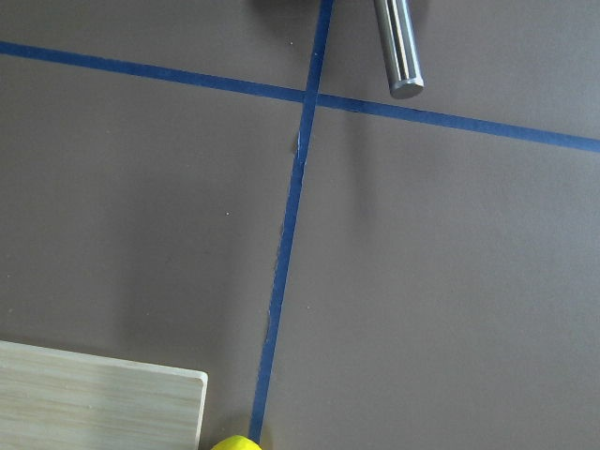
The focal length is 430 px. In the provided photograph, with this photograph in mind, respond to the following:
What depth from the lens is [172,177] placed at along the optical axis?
1.174ft

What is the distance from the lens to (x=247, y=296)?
1.174 feet

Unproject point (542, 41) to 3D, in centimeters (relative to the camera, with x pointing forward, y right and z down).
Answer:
(36.2, 20.2, -15.3)

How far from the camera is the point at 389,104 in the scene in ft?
1.181

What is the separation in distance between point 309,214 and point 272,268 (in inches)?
2.15

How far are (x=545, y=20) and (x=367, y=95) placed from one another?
16.3 cm

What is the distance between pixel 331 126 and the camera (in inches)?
14.15

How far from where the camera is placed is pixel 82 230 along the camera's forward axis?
35.7cm

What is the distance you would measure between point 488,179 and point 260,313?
8.67 inches

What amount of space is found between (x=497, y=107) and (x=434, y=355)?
21.3 cm

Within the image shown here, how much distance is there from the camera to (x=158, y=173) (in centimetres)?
35.8

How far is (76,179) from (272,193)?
162mm

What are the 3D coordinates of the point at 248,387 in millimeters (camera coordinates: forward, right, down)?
(357, -43, 135)

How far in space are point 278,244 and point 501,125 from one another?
0.210m

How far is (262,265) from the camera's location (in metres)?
0.358

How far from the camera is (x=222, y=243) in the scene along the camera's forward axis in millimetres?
358

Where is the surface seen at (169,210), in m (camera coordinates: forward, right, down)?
(0.358, -0.109, -0.011)

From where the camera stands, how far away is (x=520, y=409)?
0.360 meters
